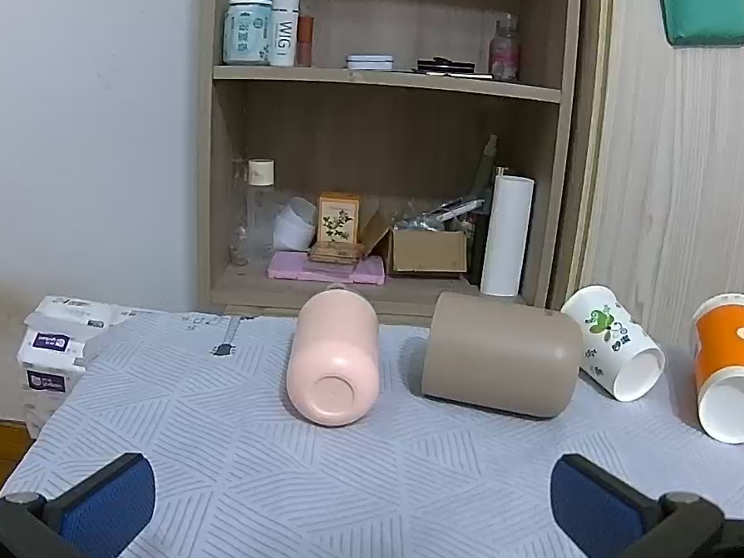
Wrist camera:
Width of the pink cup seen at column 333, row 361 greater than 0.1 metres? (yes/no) No
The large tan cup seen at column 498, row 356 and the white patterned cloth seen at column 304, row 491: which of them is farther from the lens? The large tan cup
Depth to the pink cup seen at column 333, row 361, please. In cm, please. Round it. About 38 centimetres
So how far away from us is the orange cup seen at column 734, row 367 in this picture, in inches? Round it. About 15 inches
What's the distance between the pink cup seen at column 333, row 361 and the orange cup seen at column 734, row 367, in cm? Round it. About 29 centimetres
